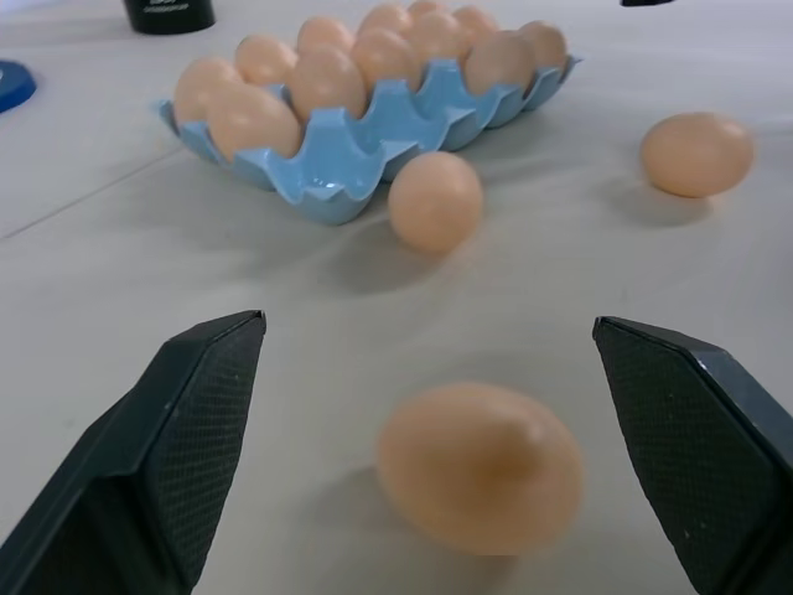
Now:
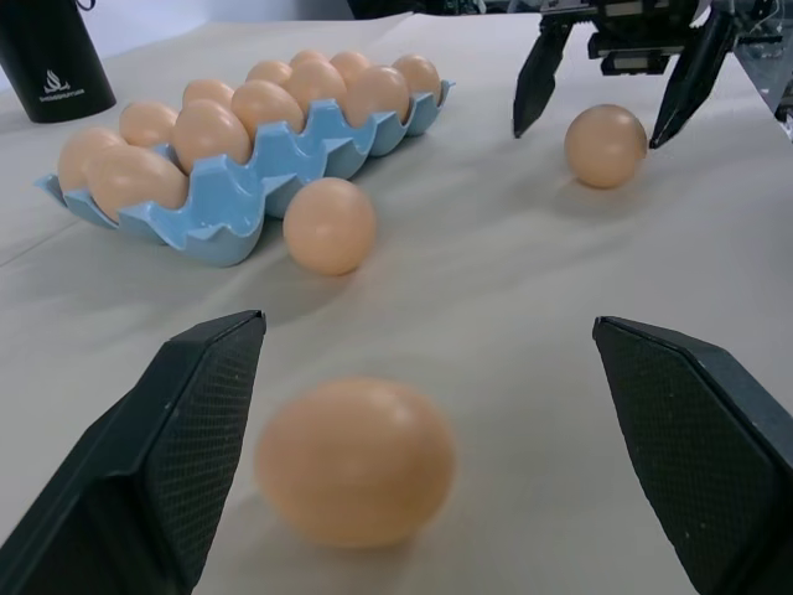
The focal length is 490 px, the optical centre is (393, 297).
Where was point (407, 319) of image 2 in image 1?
[517, 319]
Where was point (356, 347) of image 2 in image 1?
[464, 340]
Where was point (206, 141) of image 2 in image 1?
[325, 90]
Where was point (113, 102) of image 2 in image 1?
[214, 19]
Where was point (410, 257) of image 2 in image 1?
[521, 250]
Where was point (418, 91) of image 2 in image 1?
[543, 64]
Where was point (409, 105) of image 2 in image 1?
[532, 80]
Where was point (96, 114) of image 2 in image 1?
[197, 32]
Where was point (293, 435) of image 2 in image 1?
[429, 442]
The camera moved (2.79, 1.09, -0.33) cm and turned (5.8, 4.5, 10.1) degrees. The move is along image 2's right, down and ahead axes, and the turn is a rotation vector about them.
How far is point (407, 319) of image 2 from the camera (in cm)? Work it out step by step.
Match in image 1: (517, 319)
Lens distortion: small
With the camera's turn undone = (517, 319) rotated by (-5.8, -4.5, -10.1) degrees = (484, 349)
Disparity in x = 484 − 407 = 77 px
Pixels from centre = 484 − 393 = 91 px
Depth = (focal length × move right − pixels from centre × move ahead) ÷ disparity = (490 × 2.79 − 91 × (-0.33)) ÷ 77 = (1367.1 − (-30.03)) ÷ 77 = 1397.13 ÷ 77 = 18.1 cm
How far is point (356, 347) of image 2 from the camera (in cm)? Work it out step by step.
Match in image 1: (464, 340)
Lens distortion: small
With the camera's turn undone = (464, 340) rotated by (-5.8, -4.5, -10.1) degrees = (437, 380)
Disparity in x = 437 − 356 = 81 px
Pixels from centre = 437 − 393 = 44 px
Depth = (focal length × move right − pixels from centre × move ahead) ÷ disparity = (490 × 2.79 − 44 × (-0.33)) ÷ 81 = (1367.1 − (-14.52)) ÷ 81 = 1381.62 ÷ 81 = 17.1 cm
